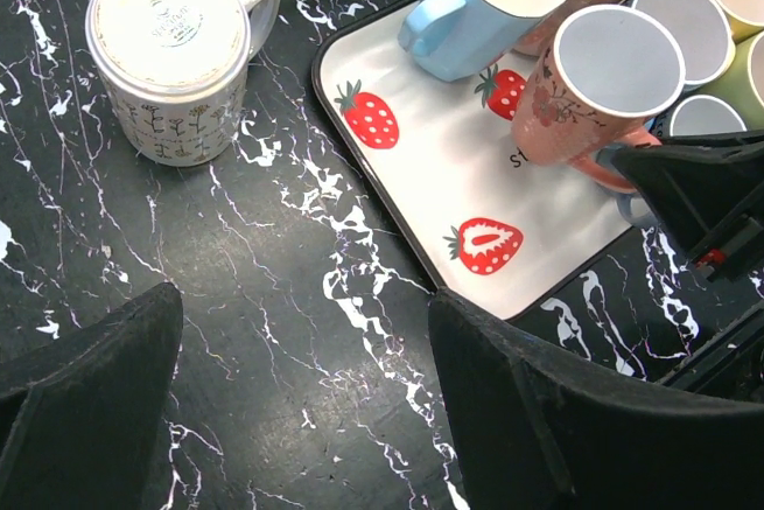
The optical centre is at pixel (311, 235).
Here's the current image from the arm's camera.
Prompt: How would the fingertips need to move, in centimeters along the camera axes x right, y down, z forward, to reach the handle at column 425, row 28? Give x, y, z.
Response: (7.5, -14.9, 17.1)

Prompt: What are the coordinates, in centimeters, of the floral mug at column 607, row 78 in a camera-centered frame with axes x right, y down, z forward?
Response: (20.8, -11.0, 35.2)

